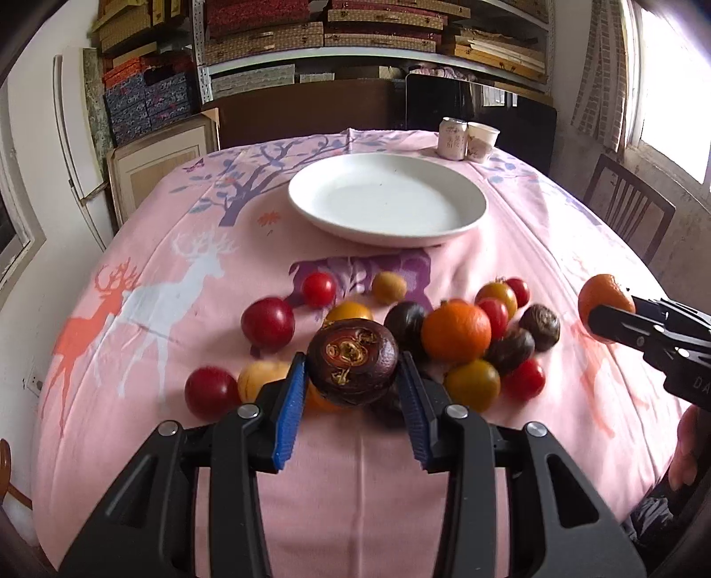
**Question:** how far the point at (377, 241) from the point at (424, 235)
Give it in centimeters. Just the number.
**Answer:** 4.3

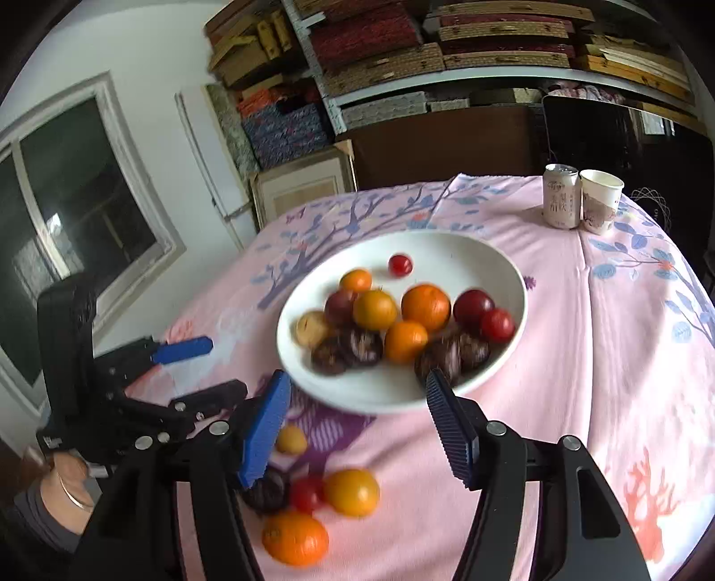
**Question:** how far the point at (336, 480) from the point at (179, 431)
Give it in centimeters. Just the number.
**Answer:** 10.1

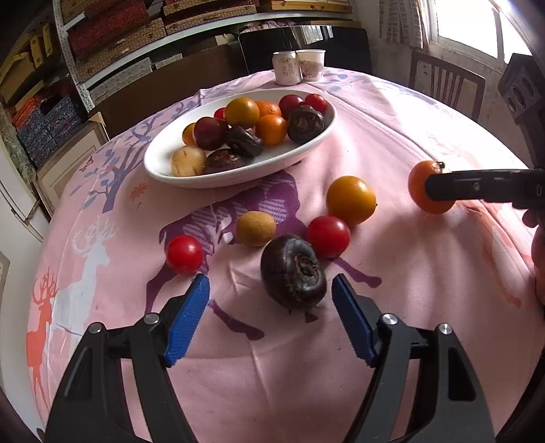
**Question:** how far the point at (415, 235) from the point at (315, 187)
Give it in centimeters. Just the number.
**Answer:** 9.8

